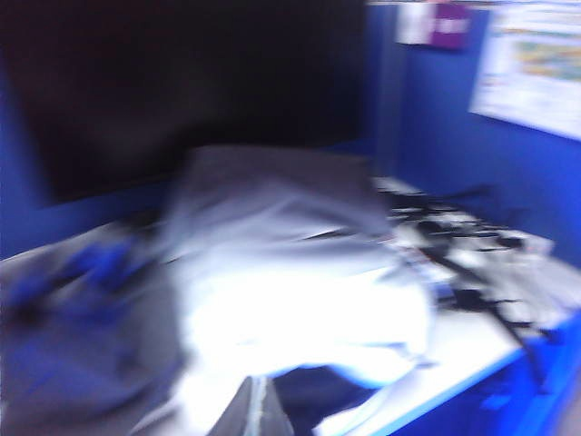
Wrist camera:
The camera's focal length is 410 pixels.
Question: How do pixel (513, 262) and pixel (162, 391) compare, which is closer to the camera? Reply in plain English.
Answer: Pixel (162, 391) is closest.

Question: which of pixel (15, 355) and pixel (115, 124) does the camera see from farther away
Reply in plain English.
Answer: Pixel (115, 124) sits farther back.

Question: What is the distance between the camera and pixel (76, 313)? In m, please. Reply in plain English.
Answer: It's about 0.417 m away.

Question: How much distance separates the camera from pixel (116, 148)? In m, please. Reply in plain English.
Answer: 0.636 m or so.

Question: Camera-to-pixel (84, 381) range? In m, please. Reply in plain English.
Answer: Estimated at 0.411 m.

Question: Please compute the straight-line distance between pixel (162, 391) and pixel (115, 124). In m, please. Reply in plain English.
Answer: The distance is about 0.388 m.

